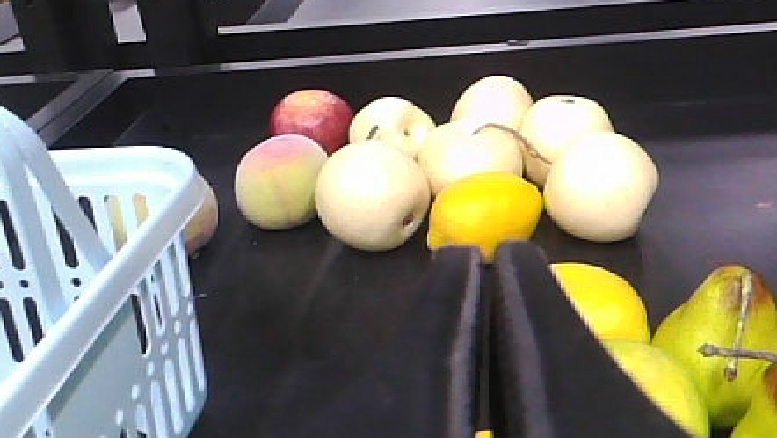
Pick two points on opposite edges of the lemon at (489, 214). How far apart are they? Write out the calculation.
Actual size ~ 7.7 cm
Edge pixels: (434, 204), (537, 223)
Apparent size = sqrt((537 - 434)**2 + (223 - 204)**2) = 105 px
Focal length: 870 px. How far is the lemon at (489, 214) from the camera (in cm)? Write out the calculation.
Distance from the camera = focal length * actual size / apparent size = 870 * 7.7 / 105 = 63.8 cm
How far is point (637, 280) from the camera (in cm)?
60.0
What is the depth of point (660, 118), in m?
0.84
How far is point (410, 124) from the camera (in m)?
0.74
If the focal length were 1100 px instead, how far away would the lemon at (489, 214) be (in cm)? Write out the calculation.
Distance from the camera = focal length * actual size / apparent size = 1100 * 7.7 / 105 = 80.7 cm
